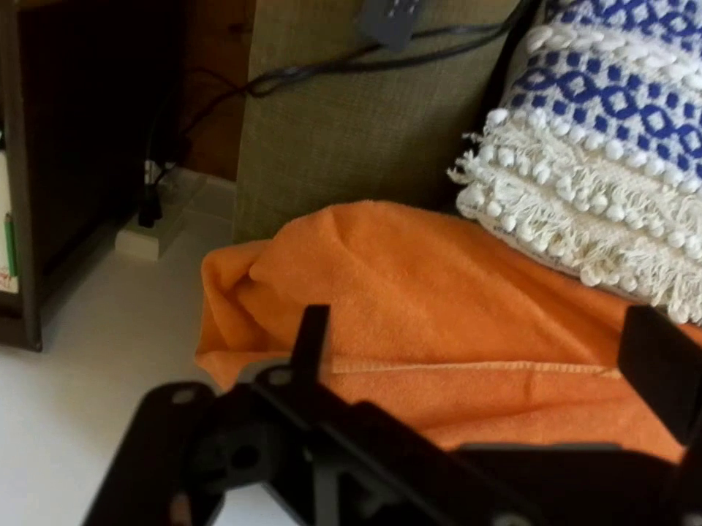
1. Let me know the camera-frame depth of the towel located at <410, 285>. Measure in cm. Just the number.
49.6
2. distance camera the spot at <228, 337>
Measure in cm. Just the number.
54.4
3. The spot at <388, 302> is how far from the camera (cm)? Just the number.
48.5
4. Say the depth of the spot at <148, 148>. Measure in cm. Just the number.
93.0
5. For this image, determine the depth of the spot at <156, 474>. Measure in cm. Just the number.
8.8
